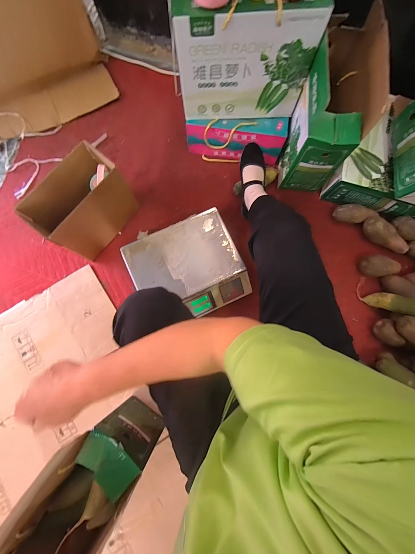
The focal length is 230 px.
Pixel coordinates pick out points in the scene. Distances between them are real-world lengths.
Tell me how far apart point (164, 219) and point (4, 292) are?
0.617 meters

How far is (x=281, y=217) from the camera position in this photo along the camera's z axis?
458 mm

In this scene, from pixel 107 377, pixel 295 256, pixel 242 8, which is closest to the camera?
pixel 107 377

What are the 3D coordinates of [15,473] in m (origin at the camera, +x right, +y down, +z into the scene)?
(-0.597, 0.610, 0.708)

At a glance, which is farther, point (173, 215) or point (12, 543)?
point (173, 215)

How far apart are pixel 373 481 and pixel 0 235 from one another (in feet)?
3.771

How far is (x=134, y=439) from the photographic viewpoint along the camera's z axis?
1.723 feet

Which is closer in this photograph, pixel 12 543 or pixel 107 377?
pixel 107 377

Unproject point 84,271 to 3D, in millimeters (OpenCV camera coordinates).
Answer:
(-431, -18, 798)

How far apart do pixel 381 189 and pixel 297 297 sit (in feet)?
1.876

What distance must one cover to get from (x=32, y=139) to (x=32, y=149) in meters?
0.046

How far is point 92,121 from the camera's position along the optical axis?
3.065 ft

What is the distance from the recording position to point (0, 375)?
2.433 feet

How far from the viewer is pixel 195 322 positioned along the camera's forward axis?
0.879ft

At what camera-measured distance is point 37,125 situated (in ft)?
3.001

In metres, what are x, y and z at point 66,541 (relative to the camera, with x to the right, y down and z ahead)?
(-0.307, 0.576, 0.496)

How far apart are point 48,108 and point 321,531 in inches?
53.19

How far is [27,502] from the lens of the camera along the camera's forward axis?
412 millimetres

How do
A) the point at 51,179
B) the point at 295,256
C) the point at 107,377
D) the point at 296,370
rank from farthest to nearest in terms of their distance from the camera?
the point at 51,179
the point at 295,256
the point at 107,377
the point at 296,370

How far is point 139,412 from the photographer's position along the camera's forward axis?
2.118ft

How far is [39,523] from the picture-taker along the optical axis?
0.548 m

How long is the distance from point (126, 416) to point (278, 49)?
1.009m
